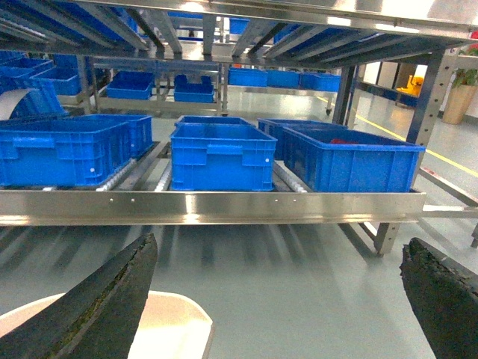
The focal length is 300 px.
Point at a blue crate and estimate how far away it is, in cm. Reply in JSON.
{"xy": [216, 157], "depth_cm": 92.0}
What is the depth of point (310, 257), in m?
1.253
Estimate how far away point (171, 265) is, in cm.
114.8
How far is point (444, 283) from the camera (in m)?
0.080
